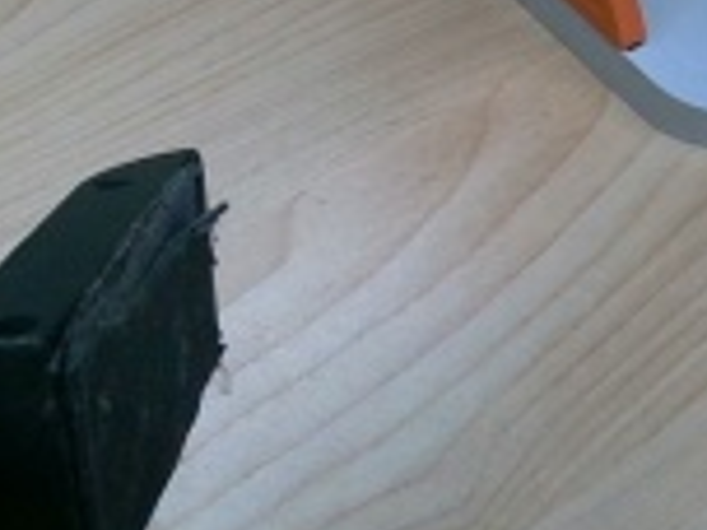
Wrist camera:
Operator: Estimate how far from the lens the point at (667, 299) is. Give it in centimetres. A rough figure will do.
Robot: about 20 centimetres
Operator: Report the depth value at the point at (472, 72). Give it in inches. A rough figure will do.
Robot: about 9 inches
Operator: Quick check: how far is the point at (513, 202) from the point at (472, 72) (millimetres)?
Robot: about 38 millimetres
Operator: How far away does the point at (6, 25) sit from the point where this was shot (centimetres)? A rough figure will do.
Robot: about 25 centimetres
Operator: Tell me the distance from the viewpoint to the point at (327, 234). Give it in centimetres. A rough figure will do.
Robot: about 22 centimetres
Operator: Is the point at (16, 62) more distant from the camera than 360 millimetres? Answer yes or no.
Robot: no
